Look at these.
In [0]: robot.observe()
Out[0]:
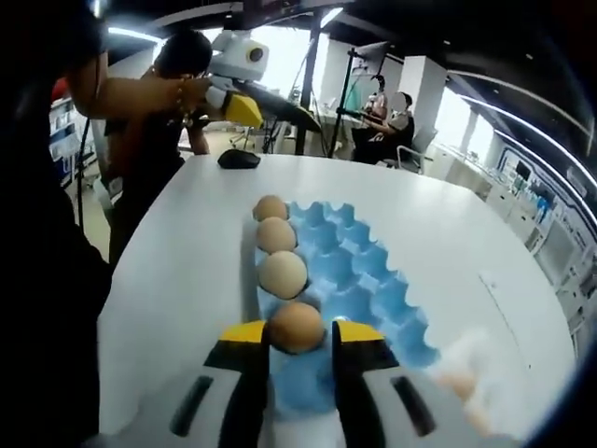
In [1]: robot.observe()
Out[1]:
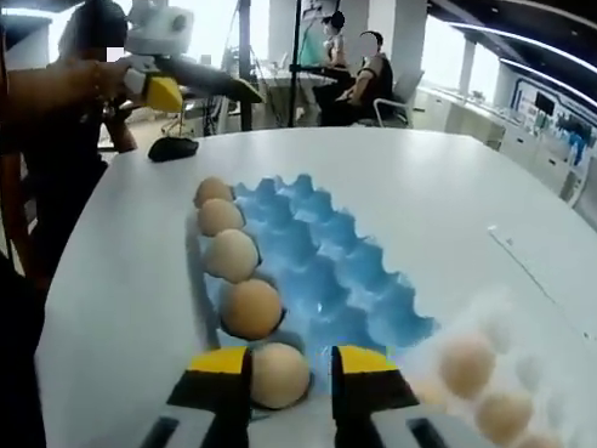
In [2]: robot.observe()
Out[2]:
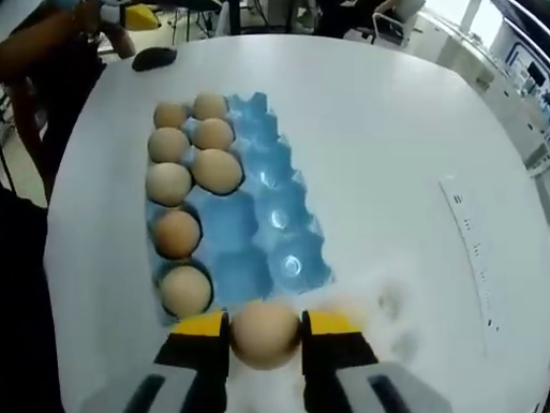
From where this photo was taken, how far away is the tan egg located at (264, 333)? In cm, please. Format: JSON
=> {"answer_cm": 8.9}
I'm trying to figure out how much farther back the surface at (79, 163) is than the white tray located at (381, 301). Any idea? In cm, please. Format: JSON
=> {"answer_cm": 6.5}
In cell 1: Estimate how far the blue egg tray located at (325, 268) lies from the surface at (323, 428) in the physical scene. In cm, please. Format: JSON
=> {"answer_cm": 11.7}
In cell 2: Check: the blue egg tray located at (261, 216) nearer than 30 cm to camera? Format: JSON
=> {"answer": true}
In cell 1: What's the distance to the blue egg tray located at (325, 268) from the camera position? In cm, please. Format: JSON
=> {"answer_cm": 19.3}
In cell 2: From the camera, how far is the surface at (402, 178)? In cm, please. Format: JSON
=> {"answer_cm": 26.8}
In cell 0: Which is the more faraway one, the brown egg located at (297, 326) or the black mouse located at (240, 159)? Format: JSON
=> {"answer": "black mouse"}
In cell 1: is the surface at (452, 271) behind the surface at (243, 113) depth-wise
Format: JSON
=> {"answer": false}
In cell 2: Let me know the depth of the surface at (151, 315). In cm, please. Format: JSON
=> {"answer_cm": 17.0}
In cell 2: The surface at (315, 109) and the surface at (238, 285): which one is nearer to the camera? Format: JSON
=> {"answer": "surface at (238, 285)"}
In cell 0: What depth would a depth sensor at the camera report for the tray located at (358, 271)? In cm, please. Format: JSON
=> {"answer_cm": 18.9}
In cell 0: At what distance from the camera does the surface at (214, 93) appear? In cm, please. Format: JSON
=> {"answer_cm": 16.2}
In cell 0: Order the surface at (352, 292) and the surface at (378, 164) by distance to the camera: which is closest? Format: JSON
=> {"answer": "surface at (352, 292)"}
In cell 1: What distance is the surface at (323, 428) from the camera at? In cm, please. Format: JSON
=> {"answer_cm": 10.1}
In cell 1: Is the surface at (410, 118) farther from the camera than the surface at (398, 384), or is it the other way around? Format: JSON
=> {"answer": "surface at (410, 118)"}
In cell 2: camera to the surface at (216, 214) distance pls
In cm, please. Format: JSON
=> {"answer_cm": 18.9}
